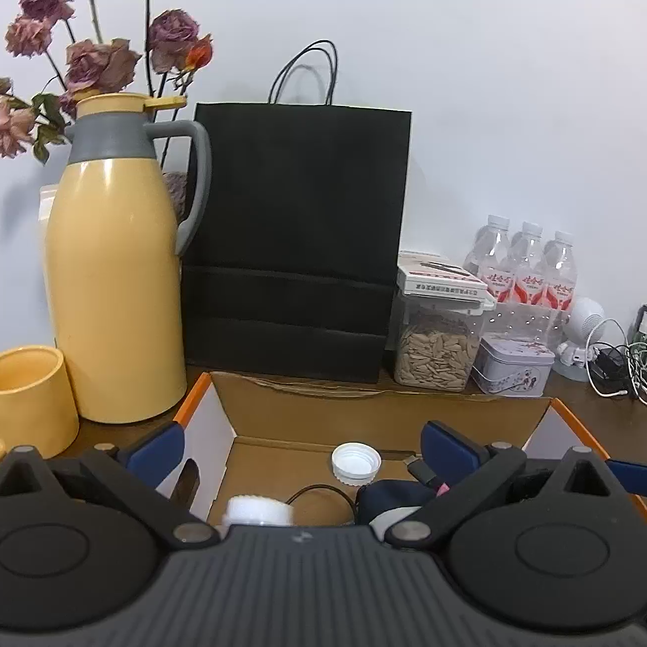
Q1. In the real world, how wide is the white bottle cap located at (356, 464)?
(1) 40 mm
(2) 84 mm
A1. 1

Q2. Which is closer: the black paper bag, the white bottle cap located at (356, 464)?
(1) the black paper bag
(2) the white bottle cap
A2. 2

